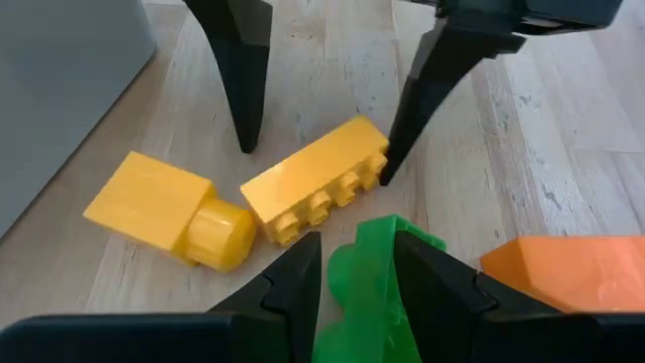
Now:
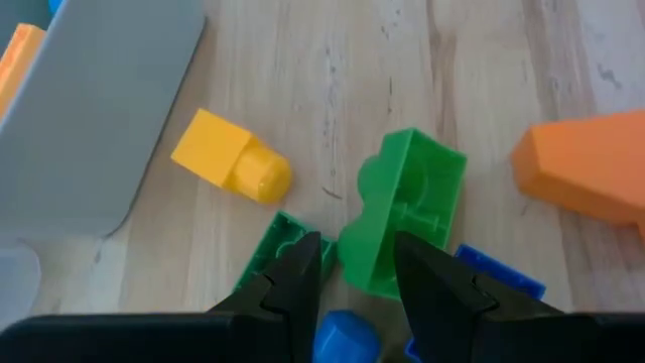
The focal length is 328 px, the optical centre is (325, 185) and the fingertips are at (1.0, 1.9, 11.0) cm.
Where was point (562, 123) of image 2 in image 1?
[544, 236]
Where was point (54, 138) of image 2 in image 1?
out of view
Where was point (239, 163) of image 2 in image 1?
[194, 220]
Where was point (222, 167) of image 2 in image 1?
[170, 227]
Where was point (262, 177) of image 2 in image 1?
[229, 236]
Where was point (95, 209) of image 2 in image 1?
out of view
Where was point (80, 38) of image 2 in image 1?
out of view
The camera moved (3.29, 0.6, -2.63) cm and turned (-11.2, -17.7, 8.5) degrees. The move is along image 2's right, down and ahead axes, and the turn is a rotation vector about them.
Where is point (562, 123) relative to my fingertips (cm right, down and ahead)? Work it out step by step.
Same point in image 1: (544, 236)
Lens distortion: small
Without the rotation = (544, 236) rotated by (11.2, 17.7, -8.5) degrees = (738, 124)
Parallax in x = 738 − 562 = 176 px
Pixels from centre = 738 − 325 = 413 px
Depth = (focal length × move right − pixels from centre × move ahead) ÷ parallax = (328 × 3.29 − 413 × (-2.63)) ÷ 176 = (1079.12 − (-1086.19)) ÷ 176 = 2165.31 ÷ 176 = 12.3 cm
Right of the camera = (x − centre x) × depth ÷ focal length = (562 − 325) × 12.3 ÷ 328 = 8.9 cm
Down from the camera = (y − centre y) × depth ÷ focal length = (123 − 185) × 12.3 ÷ 328 = -2.3 cm
From the fingertips = (right, down, depth) − fingertips = (8.9, -2.3, 12.3) − (1.0, 1.9, 11.0) = (7.9, -4.2, 1.3) cm
Between the fingers? no
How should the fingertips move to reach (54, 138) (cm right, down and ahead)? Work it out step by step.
Same point in image 1: out of view, so can't triangulate
Depth ≈ 15.7 cm
Right of the camera = (x − centre x) × depth ÷ focal length = (54 − 325) × 15.7 ÷ 328 = -13.0 cm
Down from the camera = (y − centre y) × depth ÷ focal length = (138 − 185) × 15.7 ÷ 328 = -2.2 cm
From the fingertips = (right, down, depth) − fingertips = (-13.0, -2.2, 15.7) − (1.0, 1.9, 11.0) = (-14.0, -4.1, 4.7) cm
Between the fingers? no
